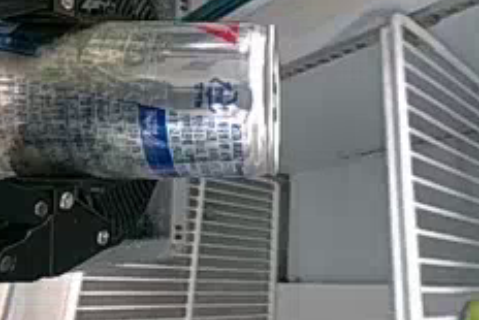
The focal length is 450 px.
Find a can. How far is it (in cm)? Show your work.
Position in the image: (118, 100)
Edge pixels: (104, 23), (104, 176)
Size in the image = 176 - 23 = 153 px
Actual size ≈ 5.0 cm
Distance from the camera = focal length · actual size / size in the image = 450 · 5.0 / 153 = 14.7 cm
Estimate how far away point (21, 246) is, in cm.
11.4
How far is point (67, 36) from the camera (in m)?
0.146
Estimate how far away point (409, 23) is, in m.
0.339
